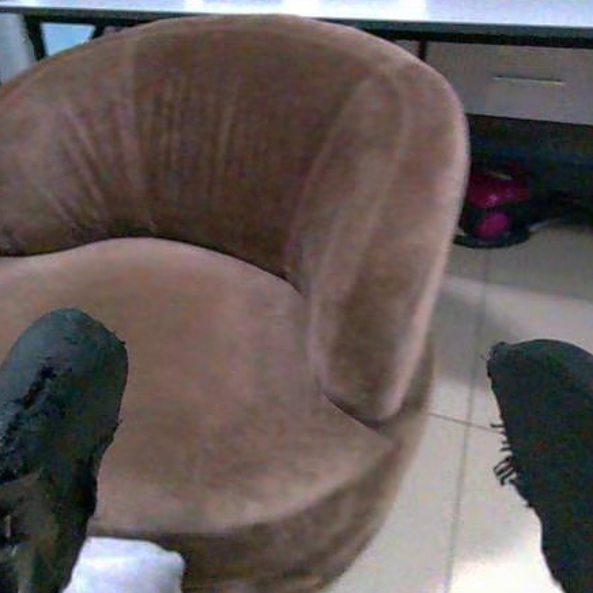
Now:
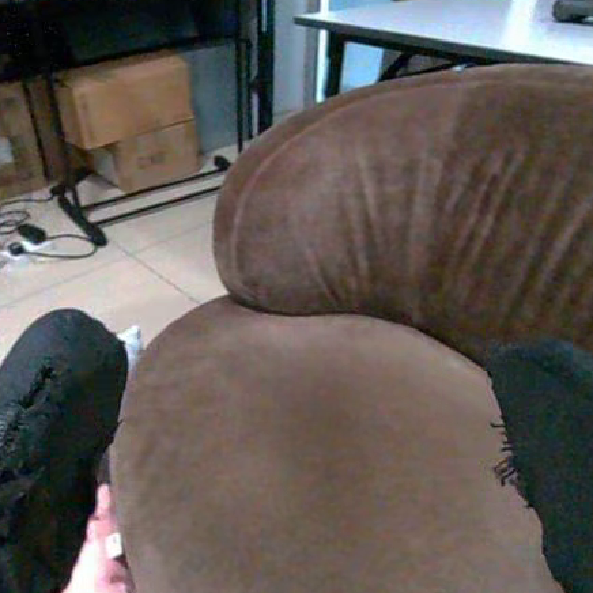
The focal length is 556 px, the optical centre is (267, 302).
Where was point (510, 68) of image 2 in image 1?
[162, 23]
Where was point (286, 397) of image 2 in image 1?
[53, 299]
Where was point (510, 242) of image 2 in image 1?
[193, 147]
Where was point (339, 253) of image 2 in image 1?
[74, 189]
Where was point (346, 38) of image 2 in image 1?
[40, 21]
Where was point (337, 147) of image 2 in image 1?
[46, 103]
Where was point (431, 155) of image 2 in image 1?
[123, 96]
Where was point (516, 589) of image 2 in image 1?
[234, 355]
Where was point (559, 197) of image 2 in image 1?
[214, 106]
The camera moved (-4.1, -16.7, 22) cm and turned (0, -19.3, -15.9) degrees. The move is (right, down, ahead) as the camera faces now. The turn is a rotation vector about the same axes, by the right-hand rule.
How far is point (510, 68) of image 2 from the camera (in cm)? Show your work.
Same point in image 1: (162, 23)
Lens distortion: small
Corrected for the turn = (162, 23) rotated by (0, 19.3, 15.9) degrees = (431, 26)
Shift in x = 431 - 510 = -79 px
Pixels from centre = 431 - 267 = 164 px
Depth = (focal length · move right - pixels from centre · move ahead) / shift = (556 · (-4.1) - 164 · 22) / (-79) = (-2279.6 - 3608) / (-79) = -5887.6 / (-79) = 74.5 cm
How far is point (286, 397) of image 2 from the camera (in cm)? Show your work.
Same point in image 1: (53, 299)
Lens distortion: small
Corrected for the turn = (53, 299) rotated by (0, 19.3, 15.9) degrees = (256, 269)
Shift in y = 269 - 397 = -128 px
Pixels from centre = 269 - 302 = -33 px
Depth = (focal length · move down - pixels from centre · move ahead) / shift = (556 · (-16.7) - (-33) · 22) / (-128) = (-9285.2 - (-726)) / (-128) = -8559.2 / (-128) = 66.9 cm
